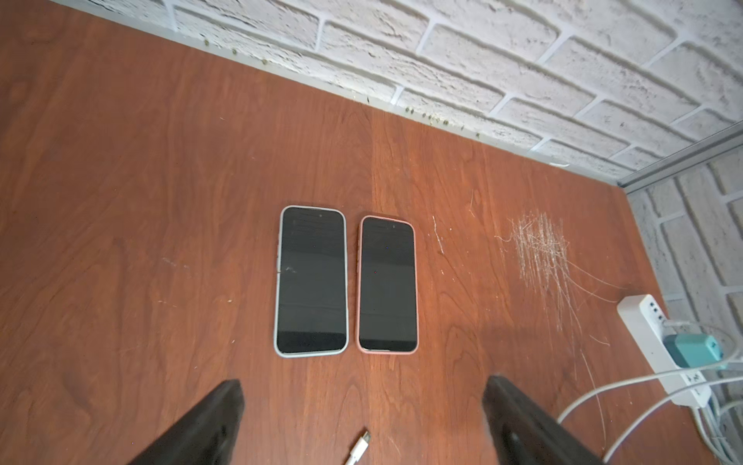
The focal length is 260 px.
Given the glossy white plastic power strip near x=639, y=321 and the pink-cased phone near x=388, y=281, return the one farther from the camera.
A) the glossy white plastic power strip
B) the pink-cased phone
A) the glossy white plastic power strip

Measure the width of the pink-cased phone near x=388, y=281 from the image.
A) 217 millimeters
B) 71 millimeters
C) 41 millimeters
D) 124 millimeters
B) 71 millimeters

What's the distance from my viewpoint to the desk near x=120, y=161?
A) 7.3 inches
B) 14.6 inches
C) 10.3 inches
C) 10.3 inches

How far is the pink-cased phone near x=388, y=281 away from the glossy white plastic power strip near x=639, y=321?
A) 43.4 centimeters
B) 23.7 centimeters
A) 43.4 centimeters

